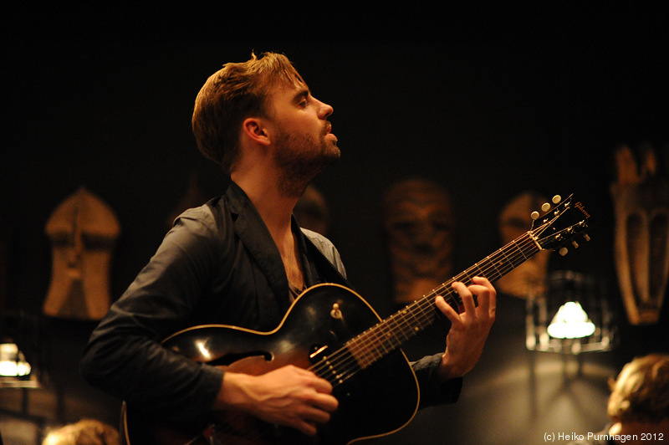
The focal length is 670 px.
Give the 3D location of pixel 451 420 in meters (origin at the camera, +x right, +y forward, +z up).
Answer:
(0.76, 4.38, -1.30)

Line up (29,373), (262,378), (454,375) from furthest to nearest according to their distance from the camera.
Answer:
(29,373) → (454,375) → (262,378)

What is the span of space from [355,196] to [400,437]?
5.32ft

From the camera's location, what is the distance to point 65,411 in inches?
169

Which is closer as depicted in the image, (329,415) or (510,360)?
(329,415)

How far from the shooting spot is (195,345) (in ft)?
4.93

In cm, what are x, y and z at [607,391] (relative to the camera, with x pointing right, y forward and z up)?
(181, 443, -112)

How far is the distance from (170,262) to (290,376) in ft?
1.24

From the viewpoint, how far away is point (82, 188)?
14.2 ft

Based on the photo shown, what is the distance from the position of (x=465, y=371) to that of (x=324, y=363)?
0.45 meters

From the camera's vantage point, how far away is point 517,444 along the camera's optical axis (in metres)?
4.37

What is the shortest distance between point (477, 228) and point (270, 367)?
10.8 feet

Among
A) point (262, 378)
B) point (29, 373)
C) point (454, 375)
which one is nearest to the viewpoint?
point (262, 378)

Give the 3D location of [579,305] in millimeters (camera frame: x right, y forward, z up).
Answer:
(1439, 3934, -490)

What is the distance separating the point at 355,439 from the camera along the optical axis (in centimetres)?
155

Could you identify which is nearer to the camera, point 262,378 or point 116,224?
point 262,378

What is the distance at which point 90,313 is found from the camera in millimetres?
4145

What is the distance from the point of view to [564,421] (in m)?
4.37

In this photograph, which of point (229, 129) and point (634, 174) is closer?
point (229, 129)

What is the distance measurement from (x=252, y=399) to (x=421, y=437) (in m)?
3.19

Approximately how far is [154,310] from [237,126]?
64cm

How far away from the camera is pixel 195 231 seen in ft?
5.30

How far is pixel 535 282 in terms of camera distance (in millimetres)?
4312
